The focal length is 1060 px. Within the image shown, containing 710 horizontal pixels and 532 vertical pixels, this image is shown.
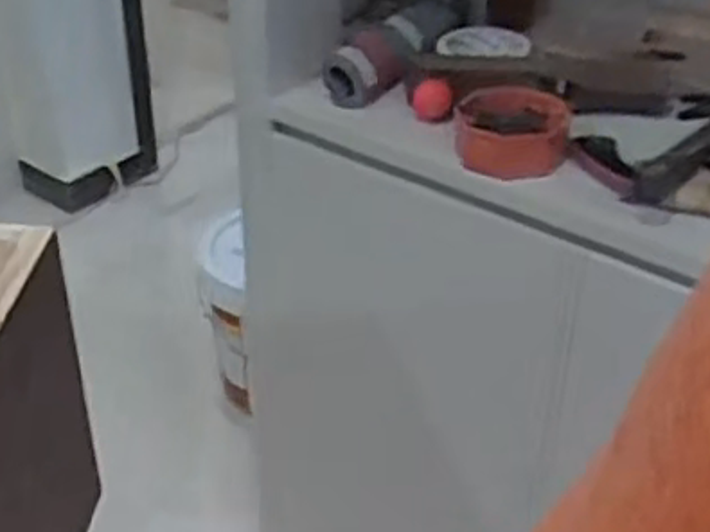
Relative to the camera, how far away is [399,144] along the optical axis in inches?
43.03

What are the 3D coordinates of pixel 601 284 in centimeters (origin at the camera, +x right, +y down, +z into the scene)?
(20.3, 1.7, 94.6)

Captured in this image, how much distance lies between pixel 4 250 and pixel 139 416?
3.998ft

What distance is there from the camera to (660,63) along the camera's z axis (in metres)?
1.169

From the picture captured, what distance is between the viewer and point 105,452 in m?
1.734

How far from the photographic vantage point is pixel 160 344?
205.1cm

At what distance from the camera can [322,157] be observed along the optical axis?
1125mm

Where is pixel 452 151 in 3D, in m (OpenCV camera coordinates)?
(0.090, -0.113, 1.083)

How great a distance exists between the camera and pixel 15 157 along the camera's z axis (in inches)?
101.71

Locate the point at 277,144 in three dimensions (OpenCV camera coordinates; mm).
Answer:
(-92, -137, 1206)

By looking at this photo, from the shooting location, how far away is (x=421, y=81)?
111.4 cm

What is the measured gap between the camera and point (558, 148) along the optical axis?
1006mm

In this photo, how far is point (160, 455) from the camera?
5.813 feet

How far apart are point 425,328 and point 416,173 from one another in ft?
0.600
